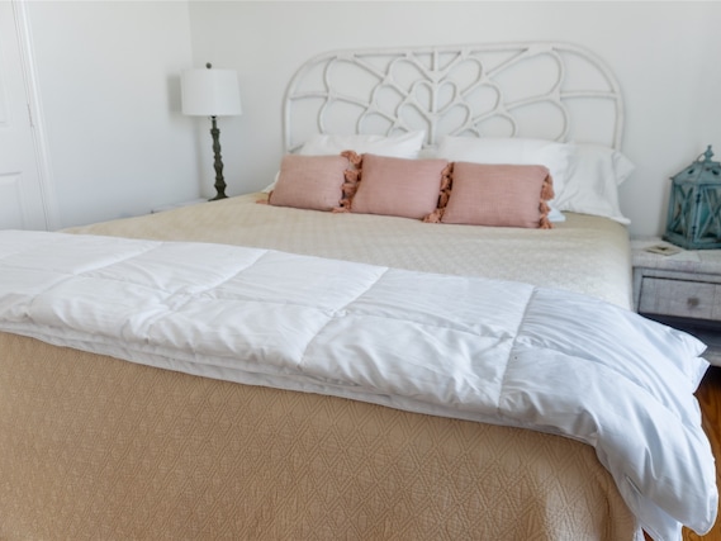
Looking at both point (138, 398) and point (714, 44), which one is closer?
point (138, 398)

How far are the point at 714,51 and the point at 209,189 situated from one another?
287cm

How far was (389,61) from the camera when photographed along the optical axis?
2.90 meters

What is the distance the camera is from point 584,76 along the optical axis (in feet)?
8.32

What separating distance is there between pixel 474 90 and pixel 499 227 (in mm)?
947

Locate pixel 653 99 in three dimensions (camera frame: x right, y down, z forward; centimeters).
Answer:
(131, -76, 244)

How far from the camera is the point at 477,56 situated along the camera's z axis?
2.70 metres

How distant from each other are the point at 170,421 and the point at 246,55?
8.99 feet

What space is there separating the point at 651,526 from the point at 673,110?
7.15 ft

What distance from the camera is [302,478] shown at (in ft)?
3.06

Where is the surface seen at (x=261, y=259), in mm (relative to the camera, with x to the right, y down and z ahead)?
(-253, -29, 1435)

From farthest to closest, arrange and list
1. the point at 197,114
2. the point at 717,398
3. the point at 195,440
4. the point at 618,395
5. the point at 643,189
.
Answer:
the point at 197,114, the point at 643,189, the point at 717,398, the point at 195,440, the point at 618,395

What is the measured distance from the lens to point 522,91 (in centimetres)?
265

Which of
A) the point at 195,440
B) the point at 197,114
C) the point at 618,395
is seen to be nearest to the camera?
the point at 618,395

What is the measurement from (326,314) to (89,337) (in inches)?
18.9

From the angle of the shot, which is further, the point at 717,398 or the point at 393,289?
the point at 717,398

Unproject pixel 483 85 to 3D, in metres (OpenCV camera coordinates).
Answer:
(0.60, -0.91, 2.71)

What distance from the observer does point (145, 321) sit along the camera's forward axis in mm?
1065

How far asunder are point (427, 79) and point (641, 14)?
99 cm

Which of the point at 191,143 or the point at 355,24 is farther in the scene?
the point at 191,143

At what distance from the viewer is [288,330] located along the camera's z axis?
983mm

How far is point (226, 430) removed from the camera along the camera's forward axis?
3.25ft

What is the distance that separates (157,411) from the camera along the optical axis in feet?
3.48
